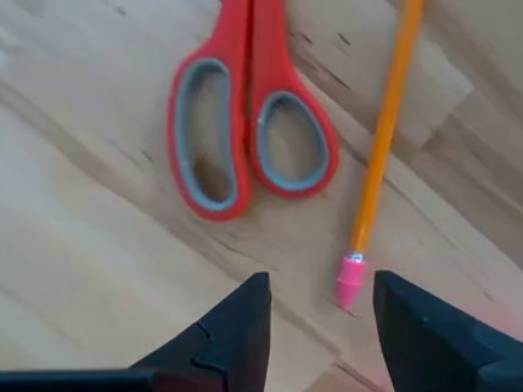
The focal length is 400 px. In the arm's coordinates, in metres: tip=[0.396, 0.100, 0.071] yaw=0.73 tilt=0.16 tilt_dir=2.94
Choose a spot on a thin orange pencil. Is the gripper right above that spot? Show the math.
Thin orange pencil: at (349, 280)
Going straight down, the gripper lands at: (329, 223)
Gap right in the picture: about 0.009 m
Gap up in the picture: about -0.027 m
Picture right, in the arm's axes = (cos(yaw), sin(yaw)) = (cos(0.73), sin(0.73)) = (0.745, 0.667)
Picture up, in the arm's axes = (-sin(yaw), cos(yaw)) = (-0.667, 0.745)
Move = gap right * picture right + gap up * picture up = 0.009 * (0.745, 0.667) + (-0.027) * (-0.667, 0.745) = (0.025, -0.014) m
Target = tip + move = (0.396, 0.100) + (0.025, -0.014) = (0.421, 0.086) m
Length of the move = sqrt(0.025^2 + (-0.014)^2) = 0.029 m
Lined up (within 0.02 m)? 0.029 >= 0.02, so no
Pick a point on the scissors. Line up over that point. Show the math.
Scissors: at (243, 52)
Going straight down, the gripper lands at: (329, 223)
Gap right in the picture: about -0.037 m
Gap up in the picture: about 0.073 m
Picture right, in the arm's axes = (cos(yaw), sin(yaw)) = (cos(0.73), sin(0.73)) = (0.745, 0.667)
Picture up, in the arm's axes = (-sin(yaw), cos(yaw)) = (-0.667, 0.745)
Move = gap right * picture right + gap up * picture up = -0.037 * (0.745, 0.667) + 0.073 * (-0.667, 0.745) = (-0.076, 0.030) m
Target = tip + move = (0.396, 0.100) + (-0.076, 0.030) = (0.320, 0.130) m
Length of the move = sqrt((-0.076)^2 + 0.030^2) = 0.082 m
Lined up before moving (within 0.02 m)? 0.082 >= 0.02, so no
